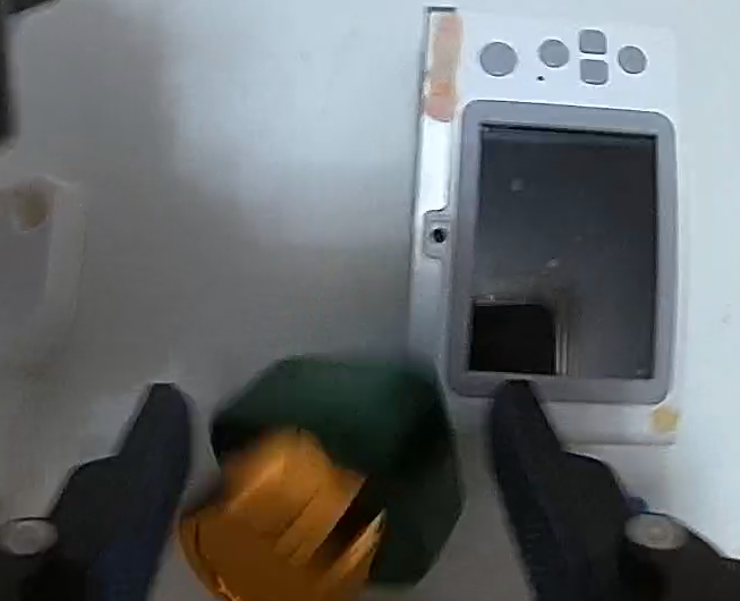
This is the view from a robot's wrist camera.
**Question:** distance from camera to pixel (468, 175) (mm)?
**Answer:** 133 mm

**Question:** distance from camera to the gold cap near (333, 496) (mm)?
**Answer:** 103 mm

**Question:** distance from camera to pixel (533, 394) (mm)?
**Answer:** 112 mm

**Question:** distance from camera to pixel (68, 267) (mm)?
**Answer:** 151 mm

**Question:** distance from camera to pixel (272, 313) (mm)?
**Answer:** 158 mm

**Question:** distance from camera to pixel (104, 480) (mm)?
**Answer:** 89 mm

